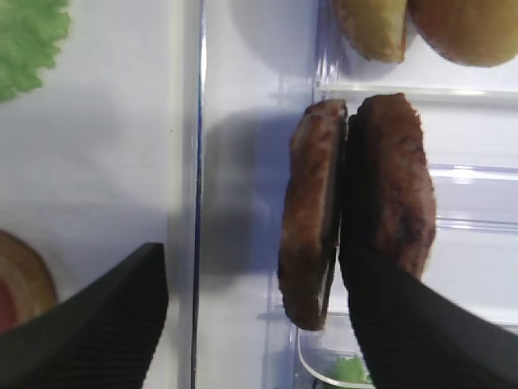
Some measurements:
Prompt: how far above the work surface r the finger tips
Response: About 9.0 centimeters.

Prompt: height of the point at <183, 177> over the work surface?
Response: About 0.0 centimeters.

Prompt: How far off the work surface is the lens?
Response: About 20.6 centimeters.

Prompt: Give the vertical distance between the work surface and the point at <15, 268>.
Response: About 1.7 centimeters.

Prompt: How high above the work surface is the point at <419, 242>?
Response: About 9.7 centimeters.

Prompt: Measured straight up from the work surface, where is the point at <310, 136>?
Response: About 8.6 centimeters.

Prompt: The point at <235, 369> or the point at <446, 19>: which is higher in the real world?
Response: The point at <446, 19>.

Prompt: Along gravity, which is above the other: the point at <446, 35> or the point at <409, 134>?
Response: The point at <409, 134>.

